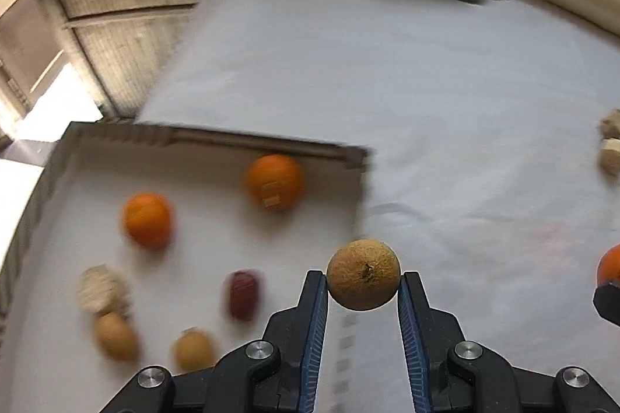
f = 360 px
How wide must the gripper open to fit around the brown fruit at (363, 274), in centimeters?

2.4 centimeters

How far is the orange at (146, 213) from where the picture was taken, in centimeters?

17.7 centimeters

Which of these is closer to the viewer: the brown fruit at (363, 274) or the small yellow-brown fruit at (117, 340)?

the brown fruit

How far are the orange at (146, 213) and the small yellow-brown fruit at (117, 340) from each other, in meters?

0.073 meters

